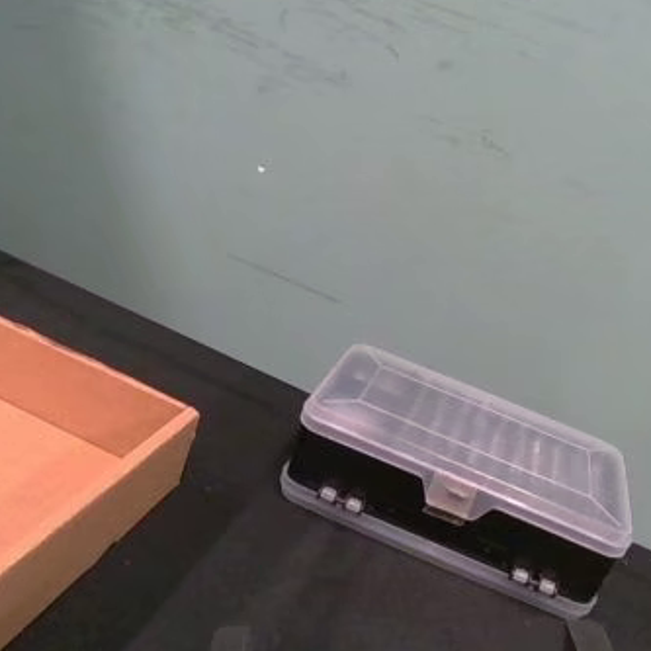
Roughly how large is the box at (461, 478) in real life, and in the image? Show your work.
True size ≈ 15.0 cm
Edges: (301, 413), (627, 547)
Size in pixels = sqrt((627 - 301)^2 + (547 - 413)^2) = 352 px
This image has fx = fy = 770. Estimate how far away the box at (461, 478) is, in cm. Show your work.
Depth = focal length * true size / size in pixels = 770 * 15.0 / 352 = 32.8 cm
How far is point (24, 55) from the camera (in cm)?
74.5
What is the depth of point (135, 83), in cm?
71.5
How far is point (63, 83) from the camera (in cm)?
74.1
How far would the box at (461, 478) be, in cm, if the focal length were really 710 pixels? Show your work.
Depth = focal length * true size / size in pixels = 710 * 15.0 / 352 = 30.3 cm
